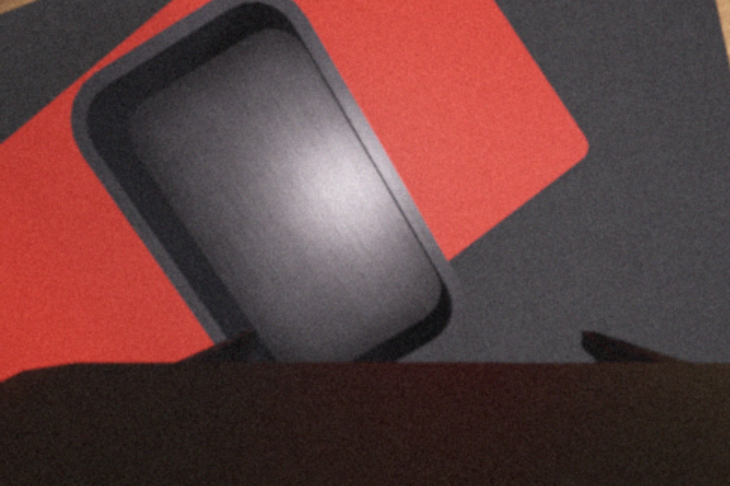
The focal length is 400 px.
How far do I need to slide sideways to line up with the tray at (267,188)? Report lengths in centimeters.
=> Just about 8 centimeters left.
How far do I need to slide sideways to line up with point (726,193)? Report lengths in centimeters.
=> Just about 22 centimeters right.
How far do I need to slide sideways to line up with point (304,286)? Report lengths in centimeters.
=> Just about 6 centimeters left.
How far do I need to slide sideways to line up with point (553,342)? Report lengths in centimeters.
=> Just about 11 centimeters right.
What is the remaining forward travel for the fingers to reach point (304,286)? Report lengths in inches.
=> Around 5 inches forward.
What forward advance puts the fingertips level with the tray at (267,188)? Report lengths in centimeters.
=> That'd be 14 centimeters.
